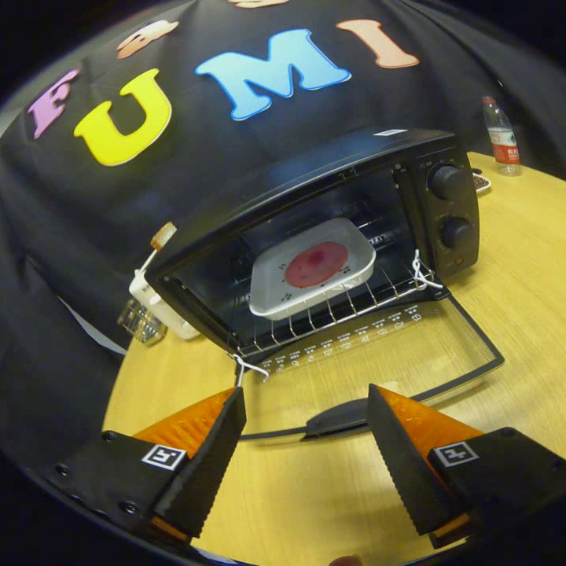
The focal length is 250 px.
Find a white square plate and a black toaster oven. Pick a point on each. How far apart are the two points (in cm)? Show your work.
White square plate: at (271, 287), depth ~ 28.9 cm
Black toaster oven: at (350, 169), depth ~ 17.3 cm
Gap across the image ~ 12.8 cm
Depth gap = 28.9 - 17.3 = 11.6 cm
Distance = sqrt(gap across the image**2 + depth gap**2) = sqrt(12.8**2 + 11.6**2) = 17.3 cm
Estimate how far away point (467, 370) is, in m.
0.187
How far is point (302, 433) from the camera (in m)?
0.185
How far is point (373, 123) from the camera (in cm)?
52.6
